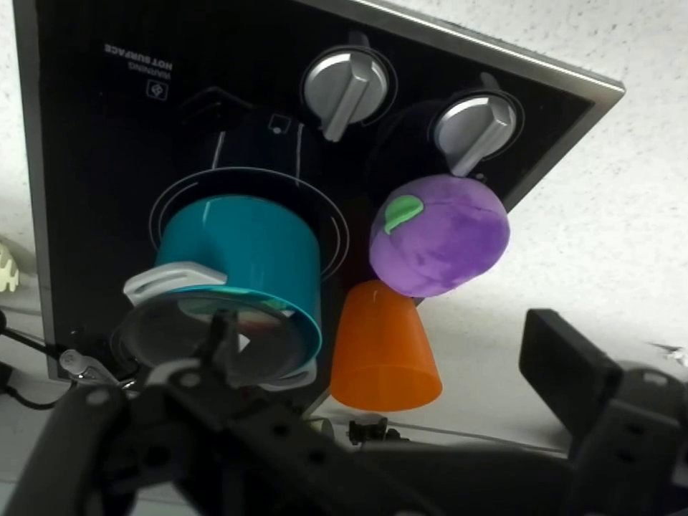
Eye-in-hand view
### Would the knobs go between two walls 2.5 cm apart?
No.

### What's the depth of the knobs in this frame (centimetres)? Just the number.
26.0

